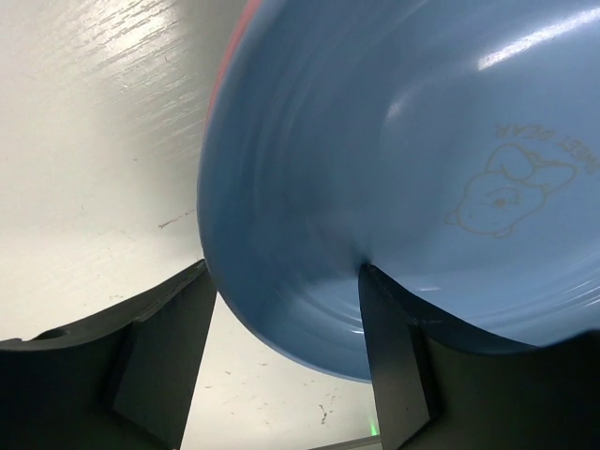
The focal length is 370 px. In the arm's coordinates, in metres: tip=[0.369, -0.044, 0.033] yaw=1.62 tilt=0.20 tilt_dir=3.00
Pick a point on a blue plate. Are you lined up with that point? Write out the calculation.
Blue plate: pixel (415, 138)
Spot straight below the gripper: (284, 269)
Gap right in the picture ≈ 0.043 m
Gap up in the picture ≈ 0.056 m
Picture right, in the arm's axes = (cos(yaw), sin(yaw)) = (cos(1.62), sin(1.62)) = (-0.049, 0.999)
Picture up, in the arm's axes = (-sin(yaw), cos(yaw)) = (-0.999, -0.049)
Move = gap right × picture right + gap up × picture up = 0.043 × (-0.049, 0.999) + 0.056 × (-0.999, -0.049) = (-0.058, 0.040) m
New position = tip + move = (0.369, -0.044) + (-0.058, 0.040) = (0.311, -0.004) m
Length of the move = √((-0.058)² + 0.040²) = 0.070 m
Lined up (within 0.02 m)? 0.070 ≥ 0.02, so no
